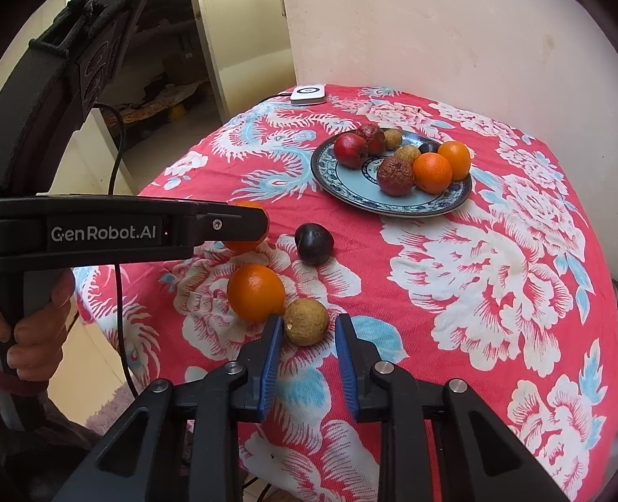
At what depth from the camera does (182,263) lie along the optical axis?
17.1 centimetres

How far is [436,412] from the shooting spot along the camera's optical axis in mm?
60

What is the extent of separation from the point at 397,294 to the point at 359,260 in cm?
3.3

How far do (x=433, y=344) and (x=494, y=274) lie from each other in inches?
2.86

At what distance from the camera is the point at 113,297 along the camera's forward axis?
159 millimetres

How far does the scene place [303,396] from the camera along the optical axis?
0.348ft

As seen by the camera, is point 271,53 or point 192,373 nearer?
point 192,373

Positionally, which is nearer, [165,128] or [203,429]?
[203,429]

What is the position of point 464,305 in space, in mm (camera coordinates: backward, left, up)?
(-126, -95, -33)

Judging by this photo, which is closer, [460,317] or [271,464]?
[271,464]

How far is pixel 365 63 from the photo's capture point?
37.2 centimetres

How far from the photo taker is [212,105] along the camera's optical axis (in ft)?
7.60

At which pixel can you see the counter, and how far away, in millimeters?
(470, 277), 136 millimeters

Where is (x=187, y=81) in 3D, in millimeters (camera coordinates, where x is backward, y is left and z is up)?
(-2232, 1498, 2106)

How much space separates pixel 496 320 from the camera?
0.378 ft

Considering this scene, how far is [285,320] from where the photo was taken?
0.12 meters

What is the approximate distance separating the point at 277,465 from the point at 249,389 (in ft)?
0.20

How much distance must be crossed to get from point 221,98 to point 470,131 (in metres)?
1.48
